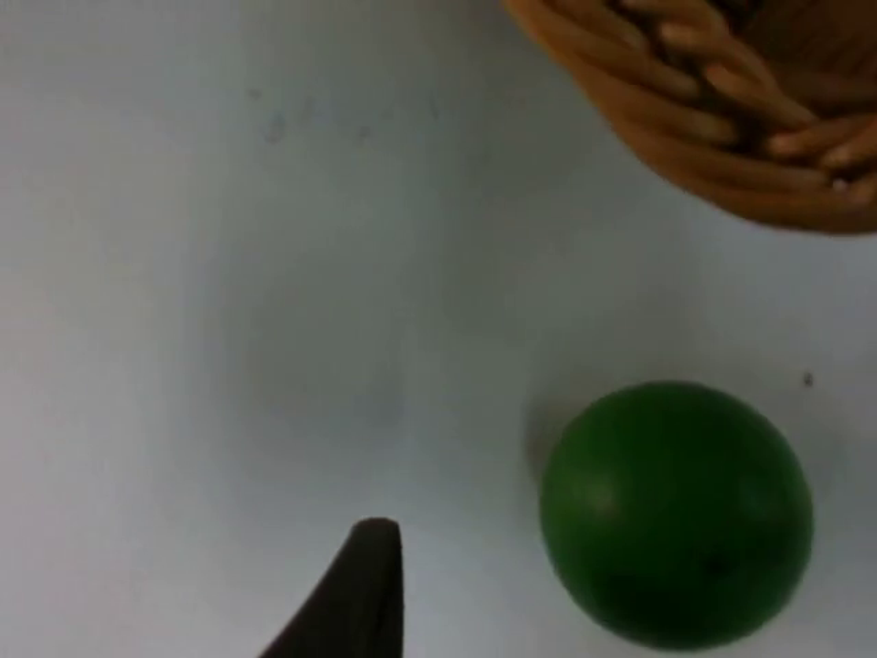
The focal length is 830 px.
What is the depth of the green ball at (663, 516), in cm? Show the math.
True span: about 4.3 cm
Edge pixels: (540, 516), (813, 516)
Span in pixels = 813 - 540 = 273 px
Depth = focal length * true span / span in pixels = 830 * 4.3 / 273 = 13.1 cm
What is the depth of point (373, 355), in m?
0.160
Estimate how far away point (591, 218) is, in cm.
15.9
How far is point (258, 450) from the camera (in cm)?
16.0
